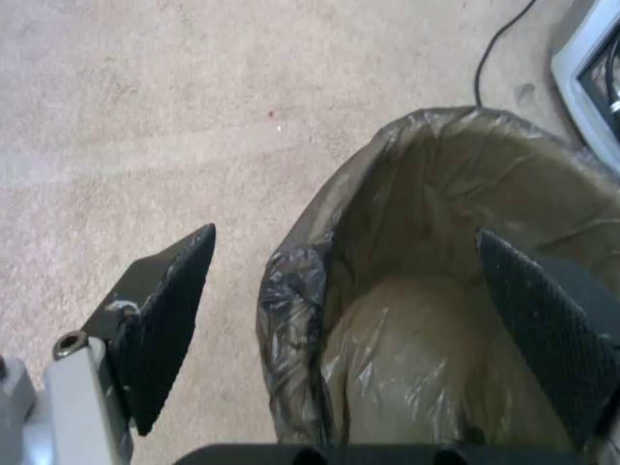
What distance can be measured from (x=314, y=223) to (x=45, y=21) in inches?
25.03

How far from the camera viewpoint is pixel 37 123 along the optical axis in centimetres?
44.8

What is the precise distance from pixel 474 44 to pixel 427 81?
0.16m

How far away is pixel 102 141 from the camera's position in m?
0.45

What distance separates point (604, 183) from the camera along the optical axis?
0.19 metres

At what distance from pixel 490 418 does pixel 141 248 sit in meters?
0.44

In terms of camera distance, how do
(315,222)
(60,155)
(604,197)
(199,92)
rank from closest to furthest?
(315,222)
(604,197)
(60,155)
(199,92)

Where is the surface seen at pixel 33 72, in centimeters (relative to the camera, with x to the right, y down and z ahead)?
(-42.5, -18.9, 48.2)

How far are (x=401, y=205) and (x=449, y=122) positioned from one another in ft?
0.21

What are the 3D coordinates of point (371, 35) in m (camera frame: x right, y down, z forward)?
(0.124, -0.297, 0.622)

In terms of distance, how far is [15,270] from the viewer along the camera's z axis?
0.37 meters

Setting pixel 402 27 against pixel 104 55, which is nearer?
pixel 104 55

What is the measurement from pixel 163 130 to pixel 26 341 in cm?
26.2

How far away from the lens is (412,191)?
23.8cm

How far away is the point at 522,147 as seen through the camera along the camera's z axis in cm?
19.3

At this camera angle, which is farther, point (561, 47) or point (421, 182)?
point (561, 47)

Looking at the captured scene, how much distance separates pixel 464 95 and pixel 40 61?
2.360 ft

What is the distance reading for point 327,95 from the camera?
1.788 ft

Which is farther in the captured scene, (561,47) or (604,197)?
(561,47)

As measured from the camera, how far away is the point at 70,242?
395mm

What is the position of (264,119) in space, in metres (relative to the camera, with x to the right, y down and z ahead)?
(-0.072, -0.142, 0.513)

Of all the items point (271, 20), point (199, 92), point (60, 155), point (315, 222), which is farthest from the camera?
point (271, 20)

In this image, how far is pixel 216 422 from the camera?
35.2cm
